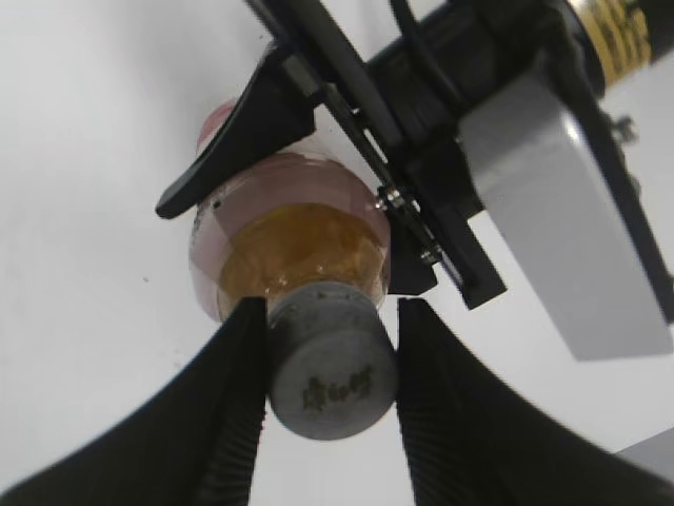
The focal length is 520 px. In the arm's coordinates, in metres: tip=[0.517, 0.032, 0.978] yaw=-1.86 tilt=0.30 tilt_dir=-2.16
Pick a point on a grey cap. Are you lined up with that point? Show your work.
Grey cap: at (332, 369)
Going straight down, the gripper lands at: (334, 341)
Error right in the image: about -0.005 m
Error up in the image: about 0.007 m (measured in the arm's xy plane; from this camera angle, the point appears below the landing spot)
Image right, in the arm's axes = (cos(yaw), sin(yaw)) = (cos(-1.86), sin(-1.86)) = (-0.285, -0.958)
Image up, in the arm's axes = (-sin(yaw), cos(yaw)) = (0.958, -0.285)
Move = error right * image right + error up * image up = -0.005 * (-0.285, -0.958) + 0.007 * (0.958, -0.285) = (0.008, 0.003) m
Goal = tip + move = (0.517, 0.032) + (0.008, 0.003) = (0.525, 0.035) m
Length of the move = sqrt(0.008^2 + 0.003^2) = 0.009 m
Lined up (within 0.02 m)? 0.009 < 0.02, so yes
